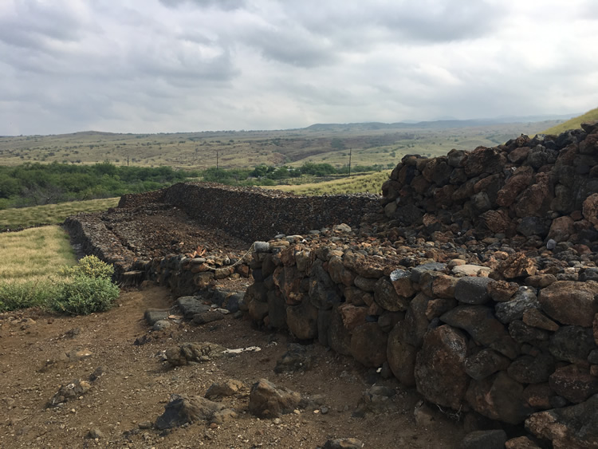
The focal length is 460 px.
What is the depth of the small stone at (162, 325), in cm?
828.1
